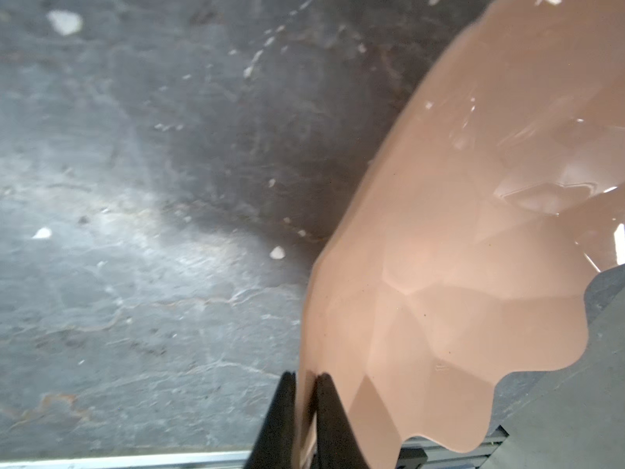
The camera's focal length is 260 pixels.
Which is further into the scene, point (x=150, y=310) or point (x=31, y=50)?
Answer:
Point (x=150, y=310)
distance point (x=50, y=314) and point (x=232, y=83)
Say it as you would aloud.
Answer:
Thirteen centimetres
Distance of point (x=302, y=172) from camera < 10 centimetres? Yes or no?
Answer:
No
In the actual world, point (x=302, y=172) is how far from point (x=323, y=34)? Say it as you would aloud.
Answer:
Five centimetres
Give me the direct distance from point (x=31, y=50) to point (x=97, y=271). Say it as you would aloud.
Answer:
Eight centimetres
What's the distance from my viewpoint to point (x=50, y=314)? Say it as you would aloud.
Answer:
Twelve centimetres
How much distance separates the camera from point (x=232, y=83)? Say it as you would aloud.
Answer:
Eleven centimetres
